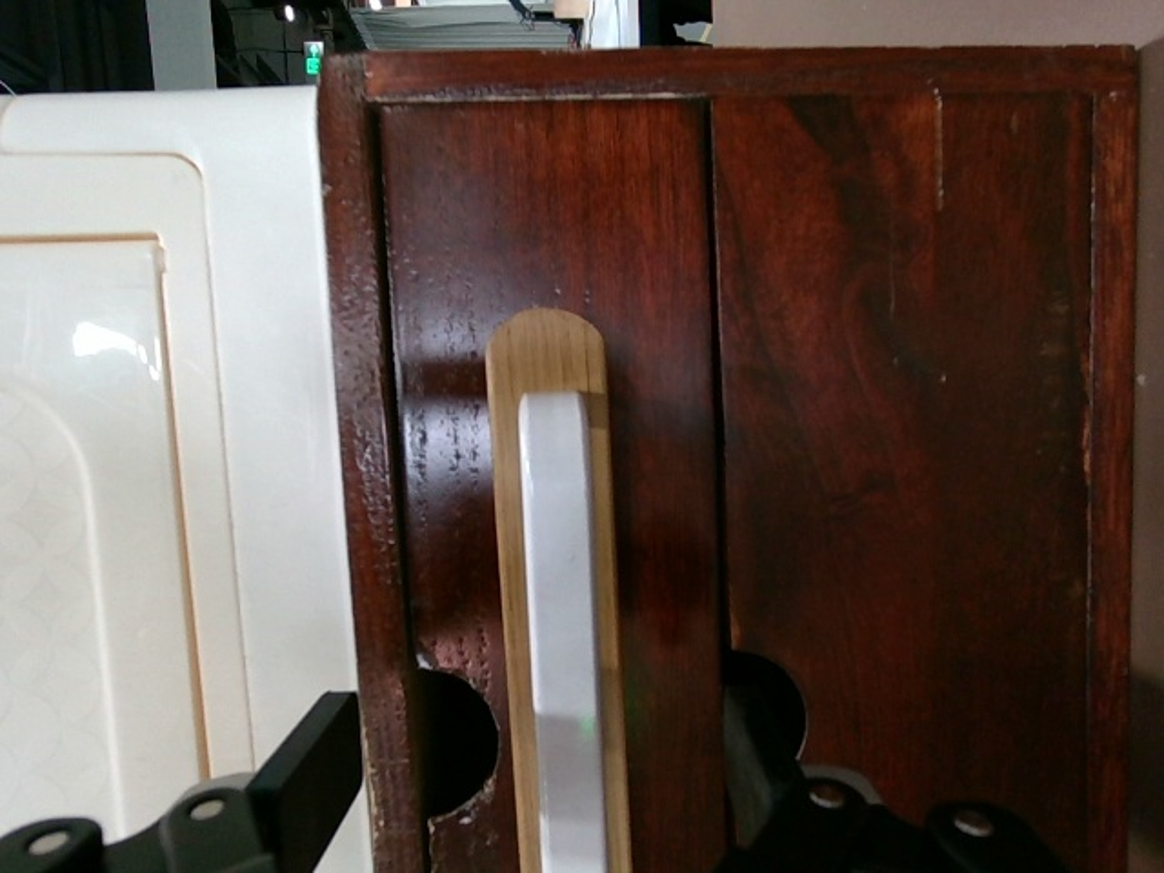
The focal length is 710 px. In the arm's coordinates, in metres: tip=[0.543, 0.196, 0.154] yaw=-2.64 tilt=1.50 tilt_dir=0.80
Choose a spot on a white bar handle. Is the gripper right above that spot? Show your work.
White bar handle: at (555, 619)
Going straight down, the gripper lands at: (612, 667)
Gap right in the image ~ 0.005 m (measured parallel to the ground, though from here the point appears left of the landing spot)
Gap up in the image ~ 0.020 m
Image right, in the arm's axes = (cos(yaw), sin(yaw)) = (cos(-2.64), sin(-2.64)) = (-0.877, -0.481)
Image up, in the arm's axes = (-sin(yaw), cos(yaw)) = (0.481, -0.877)
Move = gap right * image right + gap up * image up = 0.005 * (-0.877, -0.481) + 0.020 * (0.481, -0.877) = (0.005, -0.020) m
Goal = tip + move = (0.543, 0.196) + (0.005, -0.020) = (0.548, 0.176) m
Distance to move = sqrt(0.005**2 + (-0.020)**2) = 0.021 m
Lined up (within 0.02 m)? 0.021 >= 0.02, so no
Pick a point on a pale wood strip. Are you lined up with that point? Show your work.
Pale wood strip: at (544, 366)
Going straight down, the gripper lands at: (612, 667)
Gap right in the image ~ -0.040 m
Gap up in the image ~ 0.061 m
Image right, in the arm's axes = (cos(yaw), sin(yaw)) = (cos(-2.64), sin(-2.64)) = (-0.877, -0.481)
Image up, in the arm's axes = (-sin(yaw), cos(yaw)) = (0.481, -0.877)
Move = gap right * image right + gap up * image up = -0.040 * (-0.877, -0.481) + 0.061 * (0.481, -0.877) = (0.064, -0.034) m
Goal = tip + move = (0.543, 0.196) + (0.064, -0.034) = (0.607, 0.162) m
Distance to move = sqrt(0.064**2 + (-0.034)**2) = 0.072 m
Lined up (within 0.02 m)? 0.072 >= 0.02, so no
